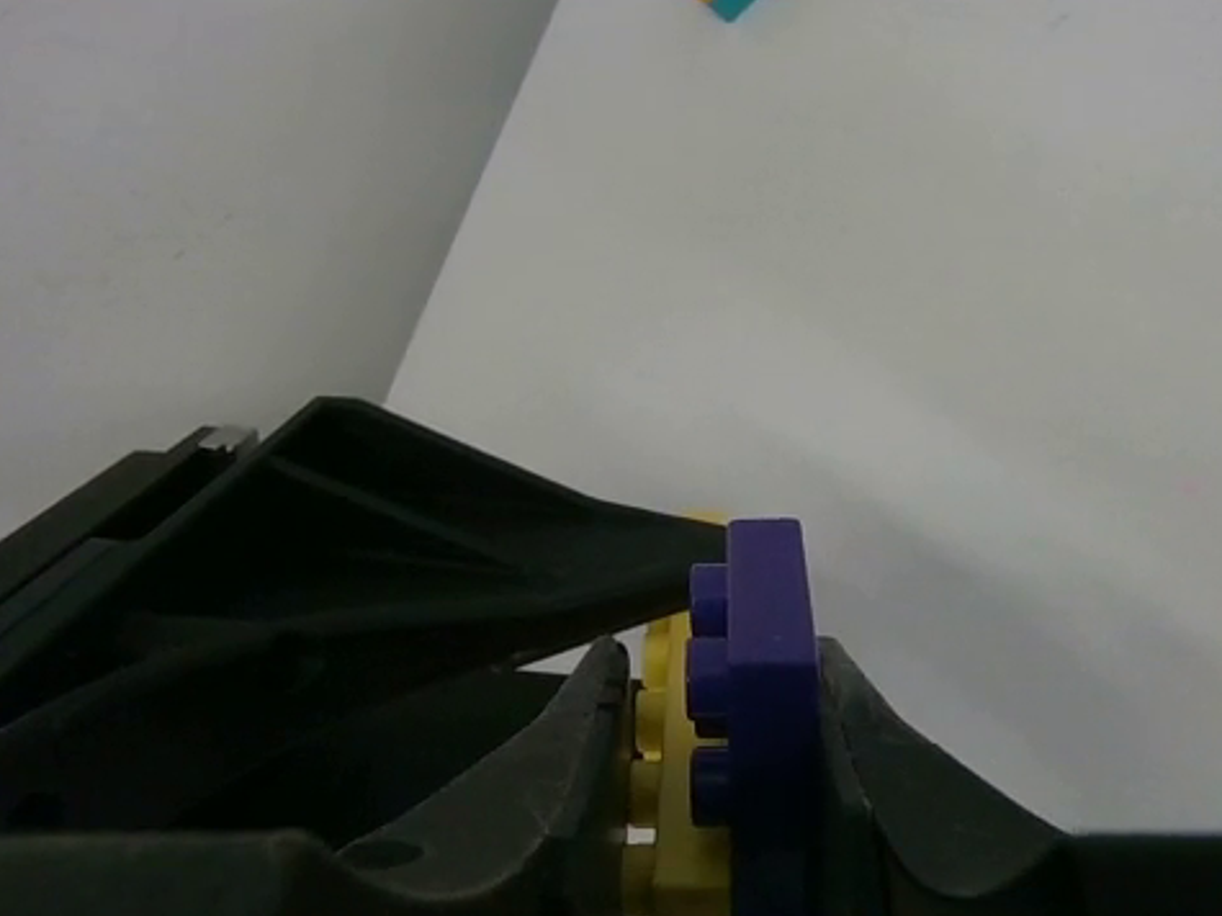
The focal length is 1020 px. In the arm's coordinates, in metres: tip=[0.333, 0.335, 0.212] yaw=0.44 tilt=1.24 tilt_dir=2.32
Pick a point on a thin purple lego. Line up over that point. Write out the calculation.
Thin purple lego: at (755, 662)
Going straight down, the gripper lands at: (1204, 724)
Offset right in the image ≈ 0.030 m (measured parallel to the ground, though from here the point appears left of the landing spot)
Offset up in the image ≈ -0.005 m (measured parallel to the ground, though from here the point appears above the landing spot)
Image right, in the arm's axes = (cos(yaw), sin(yaw)) = (cos(0.44), sin(0.44)) = (0.905, 0.426)
Image up, in the arm's axes = (-sin(yaw), cos(yaw)) = (-0.426, 0.905)
Move = offset right * image right + offset up * image up = 0.030 * (0.905, 0.426) + (-0.005) * (-0.426, 0.905) = (0.029, 0.008) m
Goal = tip + move = (0.333, 0.335) + (0.029, 0.008) = (0.362, 0.343) m
Length of the move = sqrt(0.029^2 + 0.008^2) = 0.030 m
Lined up before moving (within 0.02 m)? 0.030 >= 0.02, so no
